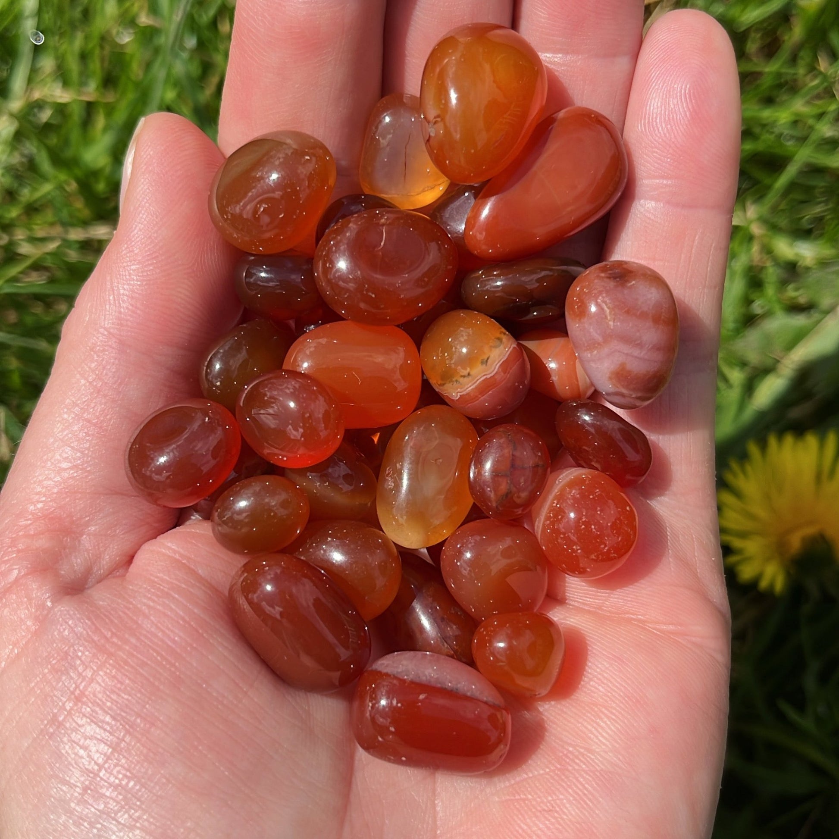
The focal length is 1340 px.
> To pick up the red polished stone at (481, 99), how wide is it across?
It's about 1.6 cm across.
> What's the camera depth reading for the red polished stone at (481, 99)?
17.3 cm, roughly.
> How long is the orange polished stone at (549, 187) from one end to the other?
2.5 cm.
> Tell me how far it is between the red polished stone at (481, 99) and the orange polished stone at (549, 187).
Around 1.5 cm, point to point.
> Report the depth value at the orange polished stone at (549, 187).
The orange polished stone at (549, 187) sits about 17.8 cm away.
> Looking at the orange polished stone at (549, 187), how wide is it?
Somewhere near 1.3 cm.
